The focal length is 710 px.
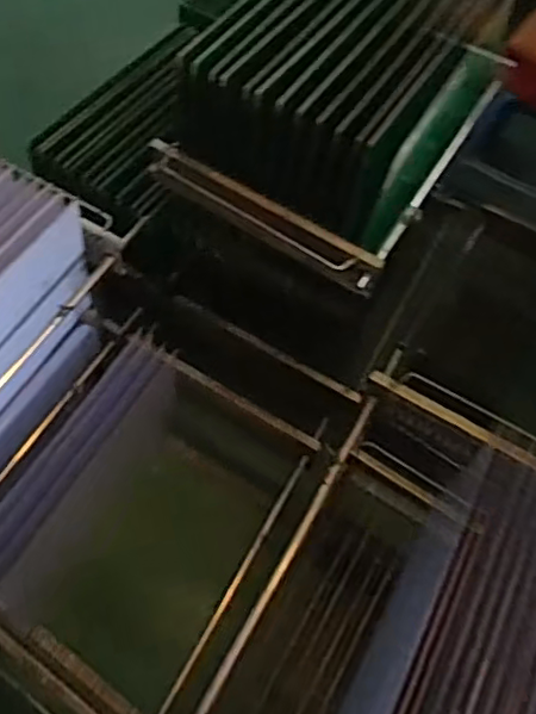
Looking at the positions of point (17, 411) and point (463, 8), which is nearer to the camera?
point (463, 8)

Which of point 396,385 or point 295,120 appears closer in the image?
point 295,120

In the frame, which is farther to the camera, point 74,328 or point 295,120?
point 74,328

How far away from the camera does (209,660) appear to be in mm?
1192

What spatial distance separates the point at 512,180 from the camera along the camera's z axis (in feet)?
6.482

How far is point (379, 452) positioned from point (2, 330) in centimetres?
67.5

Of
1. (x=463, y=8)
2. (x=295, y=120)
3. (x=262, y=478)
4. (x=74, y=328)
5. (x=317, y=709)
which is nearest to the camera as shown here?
(x=295, y=120)

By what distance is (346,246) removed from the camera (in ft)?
3.389

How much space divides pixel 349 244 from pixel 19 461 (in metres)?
0.691

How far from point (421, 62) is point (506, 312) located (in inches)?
36.17

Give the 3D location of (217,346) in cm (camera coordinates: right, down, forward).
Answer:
(-10.8, -2.7, 151.6)

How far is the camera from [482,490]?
979 mm

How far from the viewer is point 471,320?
71.57 inches

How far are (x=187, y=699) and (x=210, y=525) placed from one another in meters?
0.375

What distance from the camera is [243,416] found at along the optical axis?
1398mm

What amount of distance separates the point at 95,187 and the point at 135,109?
20.2 centimetres

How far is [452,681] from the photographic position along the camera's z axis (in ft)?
2.767

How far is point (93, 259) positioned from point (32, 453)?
359 mm

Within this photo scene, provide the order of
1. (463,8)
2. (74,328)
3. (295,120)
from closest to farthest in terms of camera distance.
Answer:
1. (295,120)
2. (463,8)
3. (74,328)

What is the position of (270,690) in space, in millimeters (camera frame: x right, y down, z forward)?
(-5, 455, 1149)

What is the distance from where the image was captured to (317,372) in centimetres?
137.0

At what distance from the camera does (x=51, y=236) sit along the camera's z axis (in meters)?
1.066

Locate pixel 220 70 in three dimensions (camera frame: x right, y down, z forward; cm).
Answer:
(-6.1, -39.4, 92.8)
